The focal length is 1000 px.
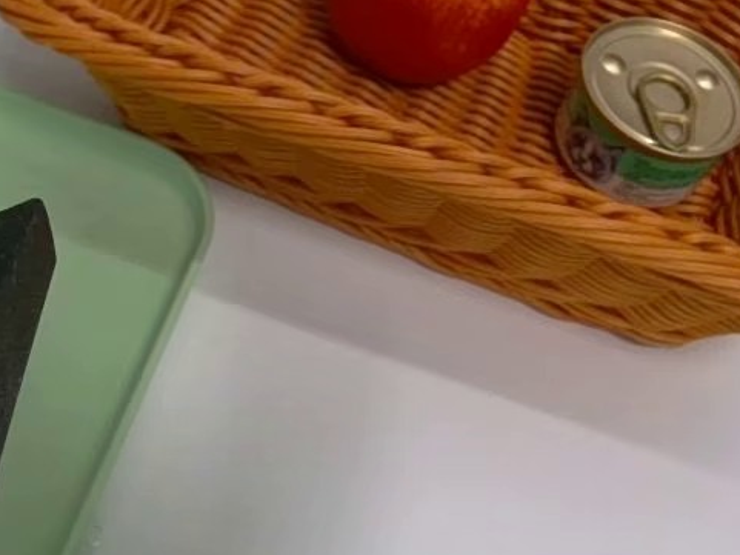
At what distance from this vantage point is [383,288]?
35.3 centimetres

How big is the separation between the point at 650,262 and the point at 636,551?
0.337 feet

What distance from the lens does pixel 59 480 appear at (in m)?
0.287

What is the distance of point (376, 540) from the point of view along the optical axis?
11.92 inches

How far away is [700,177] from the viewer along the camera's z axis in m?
0.367

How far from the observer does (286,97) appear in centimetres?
27.2

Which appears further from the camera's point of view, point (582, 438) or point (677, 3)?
point (677, 3)

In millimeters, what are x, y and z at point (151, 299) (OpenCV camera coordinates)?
(-72, 7, 326)

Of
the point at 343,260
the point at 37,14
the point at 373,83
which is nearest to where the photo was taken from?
the point at 37,14

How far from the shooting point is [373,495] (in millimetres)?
311

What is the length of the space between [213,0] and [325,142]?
0.480ft

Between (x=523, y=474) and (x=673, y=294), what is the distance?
0.075 meters

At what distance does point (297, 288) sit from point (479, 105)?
112mm

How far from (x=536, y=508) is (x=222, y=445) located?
10.2cm

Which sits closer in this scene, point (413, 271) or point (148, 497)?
point (148, 497)

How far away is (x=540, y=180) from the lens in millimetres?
278

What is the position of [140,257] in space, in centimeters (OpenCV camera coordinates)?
(-7.7, -0.7, 33.2)

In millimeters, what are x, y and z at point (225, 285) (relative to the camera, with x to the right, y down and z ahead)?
(-49, 3, 338)

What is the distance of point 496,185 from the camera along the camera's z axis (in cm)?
27.4

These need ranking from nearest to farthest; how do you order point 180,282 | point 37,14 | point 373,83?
point 37,14
point 180,282
point 373,83

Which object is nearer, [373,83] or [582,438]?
[582,438]

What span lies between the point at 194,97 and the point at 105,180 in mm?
89

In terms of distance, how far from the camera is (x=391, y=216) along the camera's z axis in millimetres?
337
